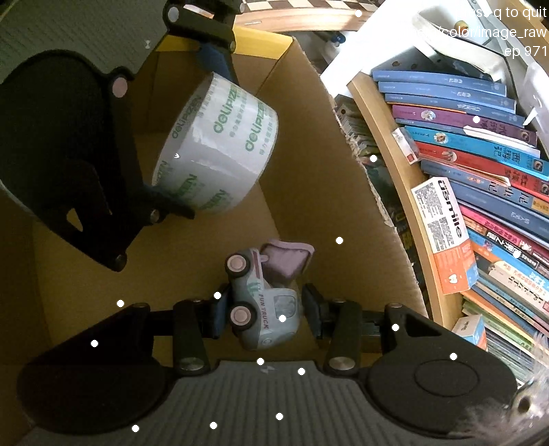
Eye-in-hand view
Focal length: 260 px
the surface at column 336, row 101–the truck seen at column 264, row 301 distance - 36.9 cm
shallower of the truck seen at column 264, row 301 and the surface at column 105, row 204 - the surface at column 105, row 204
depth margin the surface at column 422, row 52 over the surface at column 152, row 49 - 19.6 cm
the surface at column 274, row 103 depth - 18.1 cm
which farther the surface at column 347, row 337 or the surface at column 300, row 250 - the surface at column 300, row 250
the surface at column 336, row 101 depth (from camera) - 37.2 cm
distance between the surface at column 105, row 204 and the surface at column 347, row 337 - 9.1 cm
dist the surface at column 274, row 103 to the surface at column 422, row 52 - 29.9 cm
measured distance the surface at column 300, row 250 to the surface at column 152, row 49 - 12.0 cm
